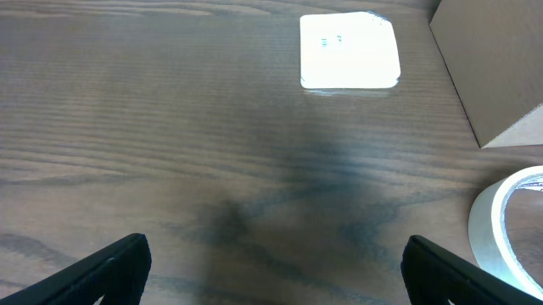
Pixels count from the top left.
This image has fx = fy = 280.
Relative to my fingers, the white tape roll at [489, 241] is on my right.
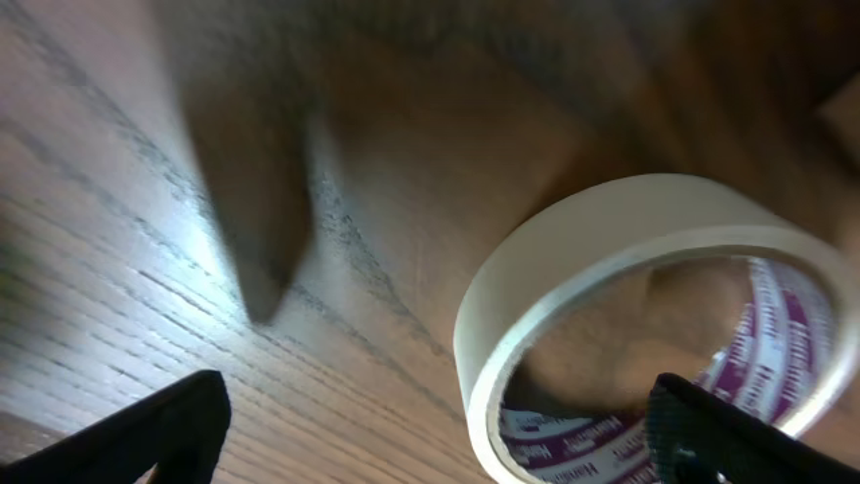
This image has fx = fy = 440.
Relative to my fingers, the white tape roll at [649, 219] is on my right.
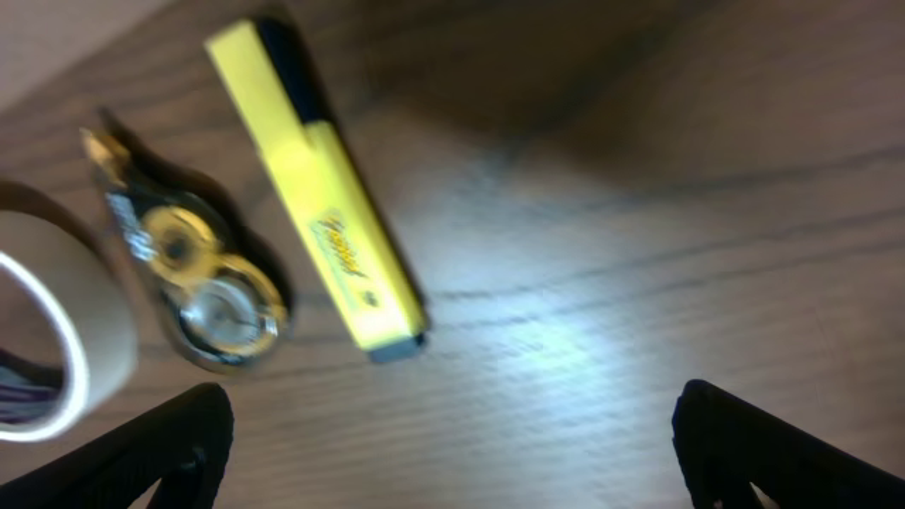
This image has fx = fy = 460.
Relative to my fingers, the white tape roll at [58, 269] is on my left.
